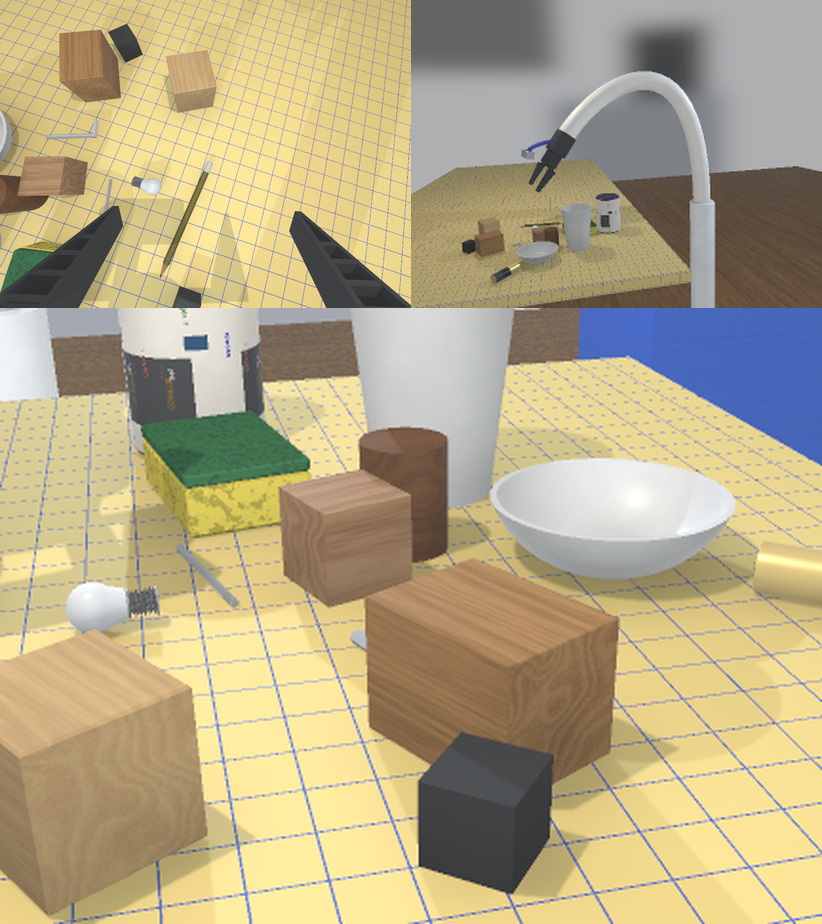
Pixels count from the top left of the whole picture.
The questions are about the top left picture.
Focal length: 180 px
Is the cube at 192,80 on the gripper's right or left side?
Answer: left
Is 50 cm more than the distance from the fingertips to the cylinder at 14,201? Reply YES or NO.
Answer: YES.
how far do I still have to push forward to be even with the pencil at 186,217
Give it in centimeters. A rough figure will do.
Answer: 9
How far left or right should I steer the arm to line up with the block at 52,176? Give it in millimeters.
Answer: 157 left
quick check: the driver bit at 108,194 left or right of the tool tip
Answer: left
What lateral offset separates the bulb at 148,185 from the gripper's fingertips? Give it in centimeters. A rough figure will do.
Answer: 7 left
